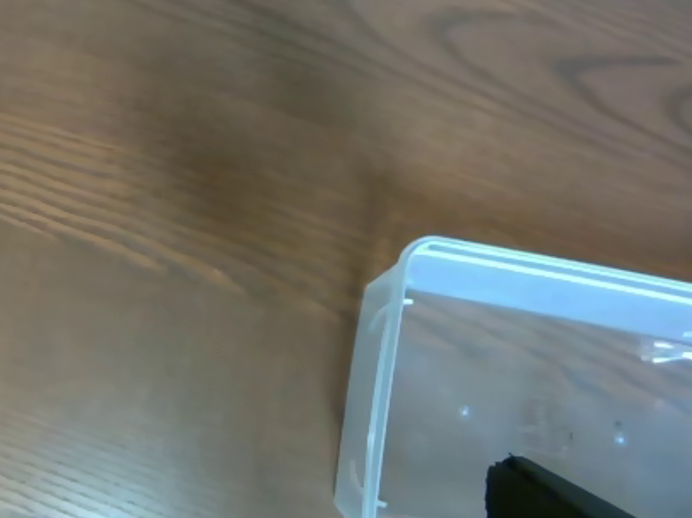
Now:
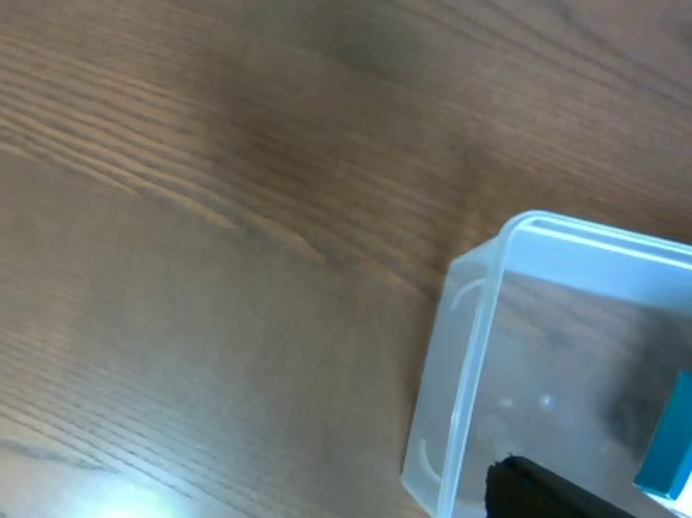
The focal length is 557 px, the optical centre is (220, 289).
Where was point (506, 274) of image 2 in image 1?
[414, 295]
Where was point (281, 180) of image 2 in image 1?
[199, 217]
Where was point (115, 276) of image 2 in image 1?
[39, 322]
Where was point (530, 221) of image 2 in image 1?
[425, 246]
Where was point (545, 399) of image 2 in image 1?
[463, 410]
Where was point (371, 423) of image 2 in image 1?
[302, 448]
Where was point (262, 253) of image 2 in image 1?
[185, 290]
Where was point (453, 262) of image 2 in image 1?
[367, 287]
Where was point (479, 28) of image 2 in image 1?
[376, 65]
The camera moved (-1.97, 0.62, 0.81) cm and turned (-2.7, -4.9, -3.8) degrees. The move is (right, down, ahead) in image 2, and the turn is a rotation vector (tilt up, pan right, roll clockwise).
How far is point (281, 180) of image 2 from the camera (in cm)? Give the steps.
Match in image 1: (199, 217)
Lens distortion: small
Corrected for the turn = (199, 217) rotated by (2.7, 4.9, 3.8) degrees = (252, 190)
Disparity in x = 252 - 281 = -29 px
Pixels from centre = 252 - 220 = 32 px
Depth = (focal length * move right - pixels from centre * move ahead) / disparity = (557 * (-1.97) - 32 * 0.81) / (-29) = (-1097.29 - 25.92) / (-29) = -1123.21 / (-29) = 38.7 cm
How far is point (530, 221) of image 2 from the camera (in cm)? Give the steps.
Match in image 1: (425, 246)
Lens distortion: small
Corrected for the turn = (425, 246) rotated by (2.7, 4.9, 3.8) degrees = (485, 233)
Disparity in x = 485 - 530 = -45 px
Pixels from centre = 485 - 220 = 265 px
Depth = (focal length * move right - pixels from centre * move ahead) / disparity = (557 * (-1.97) - 265 * 0.81) / (-45) = (-1097.29 - 214.65) / (-45) = -1311.94 / (-45) = 29.2 cm
